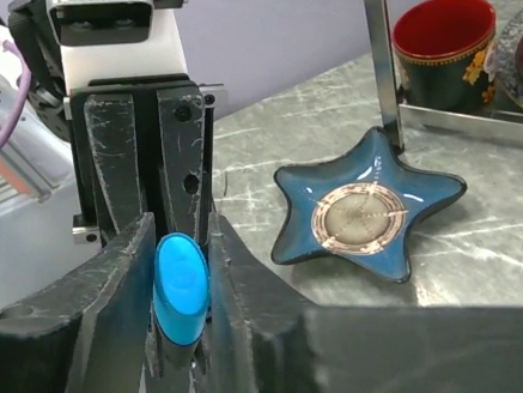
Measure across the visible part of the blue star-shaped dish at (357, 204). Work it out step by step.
Real size: about 17.6 cm
Edges: (281, 188), (436, 212)
Apparent size = sqrt((436 - 281)^2 + (212 - 188)^2) = 157 px
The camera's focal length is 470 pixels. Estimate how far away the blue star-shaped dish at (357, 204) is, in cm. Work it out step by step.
Distance = focal length * real size / apparent size = 470 * 17.6 / 157 = 52.7 cm
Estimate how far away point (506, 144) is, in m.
0.54
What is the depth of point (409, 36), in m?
0.56
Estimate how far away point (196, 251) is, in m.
0.14
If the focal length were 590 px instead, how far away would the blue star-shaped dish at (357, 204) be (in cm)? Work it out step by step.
Distance = focal length * real size / apparent size = 590 * 17.6 / 157 = 66.1 cm
